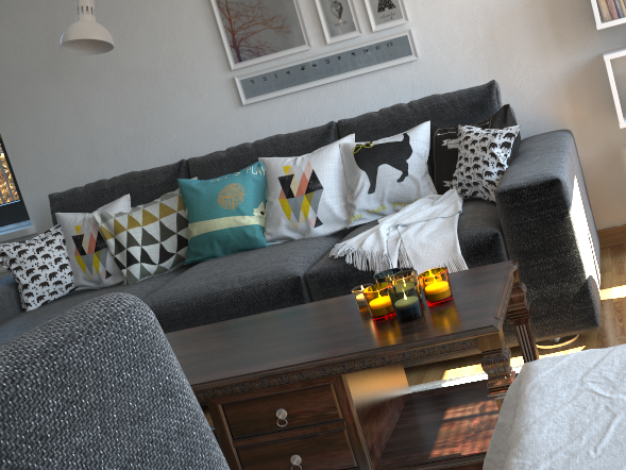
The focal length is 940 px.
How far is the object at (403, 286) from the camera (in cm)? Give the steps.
Opposite edges: (411, 268), (394, 305)
Physical span ≈ 10.7 cm
Apparent span = √((411 − 394)² + (305 − 268)²) = 41 px
Distance = focal length × physical span ÷ apparent span = 940 × 10.7 ÷ 41 = 245.3 cm
